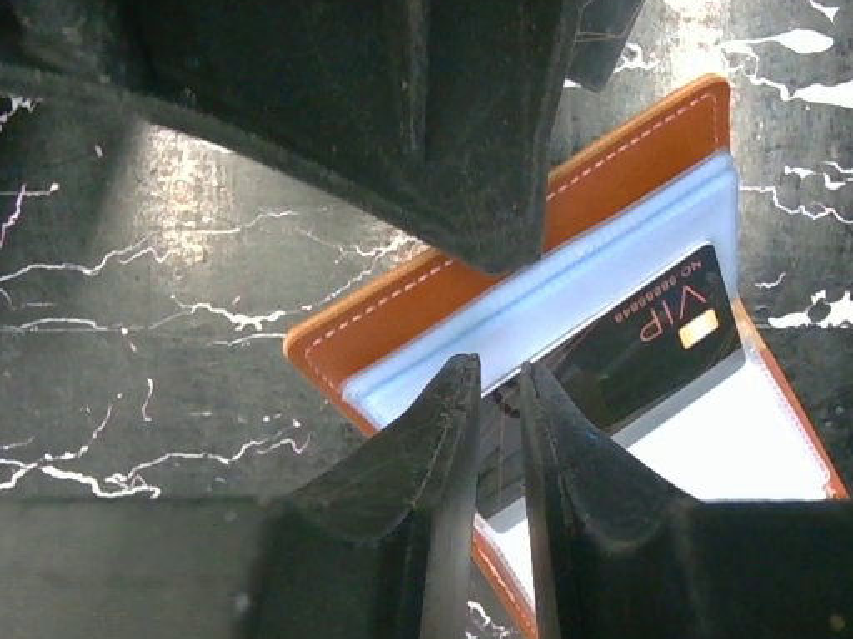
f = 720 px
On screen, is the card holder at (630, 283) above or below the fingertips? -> Above
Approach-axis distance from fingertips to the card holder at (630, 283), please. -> About 0.9 inches
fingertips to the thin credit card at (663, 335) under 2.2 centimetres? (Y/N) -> N
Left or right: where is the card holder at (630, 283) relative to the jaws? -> Right
